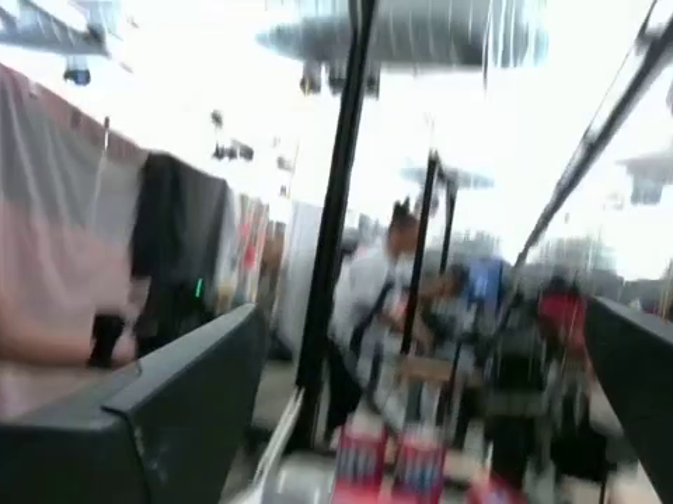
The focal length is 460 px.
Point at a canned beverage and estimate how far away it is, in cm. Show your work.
Position in the image: (424, 448)
Edges: (396, 462), (444, 466)
Size in pixels = sqrt((444 - 396)**2 + (466 - 462)**2) = 48 px
Real size ~ 6.2 cm
Distance = focal length * real size / size in pixels = 460 * 6.2 / 48 = 59.4 cm
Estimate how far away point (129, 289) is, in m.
2.308
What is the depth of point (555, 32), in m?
2.346
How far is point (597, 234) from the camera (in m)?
3.443
